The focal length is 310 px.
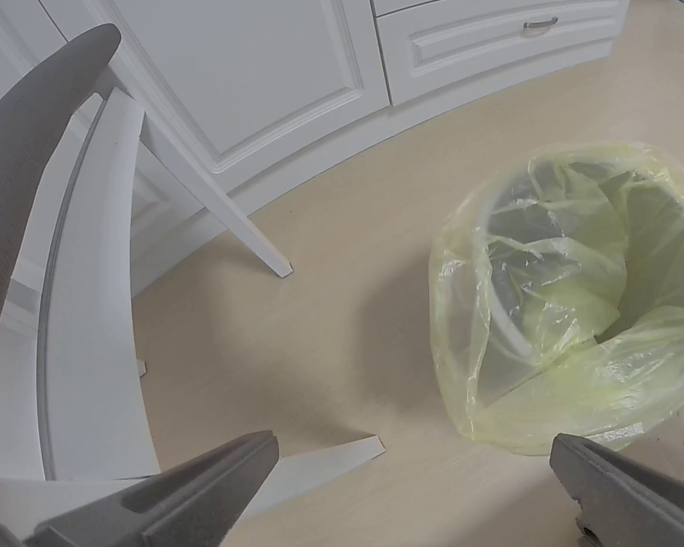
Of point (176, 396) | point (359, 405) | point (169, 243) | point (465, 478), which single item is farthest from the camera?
point (169, 243)

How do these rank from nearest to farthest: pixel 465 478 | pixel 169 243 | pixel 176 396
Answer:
pixel 465 478, pixel 176 396, pixel 169 243

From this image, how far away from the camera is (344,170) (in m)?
0.636

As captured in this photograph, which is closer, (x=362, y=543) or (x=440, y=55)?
(x=362, y=543)

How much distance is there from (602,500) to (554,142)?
0.696 m

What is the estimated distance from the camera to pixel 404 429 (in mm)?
383

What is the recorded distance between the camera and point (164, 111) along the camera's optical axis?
16.35 inches

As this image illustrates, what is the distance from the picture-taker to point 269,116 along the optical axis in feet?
1.633

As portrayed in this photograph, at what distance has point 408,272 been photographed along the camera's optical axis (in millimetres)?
489

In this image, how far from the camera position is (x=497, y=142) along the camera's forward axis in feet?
1.824

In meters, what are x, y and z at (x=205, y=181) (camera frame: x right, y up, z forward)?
(-0.166, 0.109, 0.359)

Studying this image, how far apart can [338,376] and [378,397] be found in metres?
0.069

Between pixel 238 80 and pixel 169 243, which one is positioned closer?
pixel 238 80

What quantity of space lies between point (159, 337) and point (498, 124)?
85.0 cm

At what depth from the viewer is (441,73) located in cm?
53.3

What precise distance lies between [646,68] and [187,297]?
1.421 meters

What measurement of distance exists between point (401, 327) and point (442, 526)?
289 millimetres

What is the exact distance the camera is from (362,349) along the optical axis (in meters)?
0.456

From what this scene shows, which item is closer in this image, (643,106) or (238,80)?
(238,80)

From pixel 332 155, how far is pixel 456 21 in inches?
14.05

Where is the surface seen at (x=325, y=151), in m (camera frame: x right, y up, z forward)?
(-0.040, 0.247, 0.609)

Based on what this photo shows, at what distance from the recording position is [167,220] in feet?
1.845

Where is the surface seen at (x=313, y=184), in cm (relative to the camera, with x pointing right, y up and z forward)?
(-6.4, 18.7, 64.3)
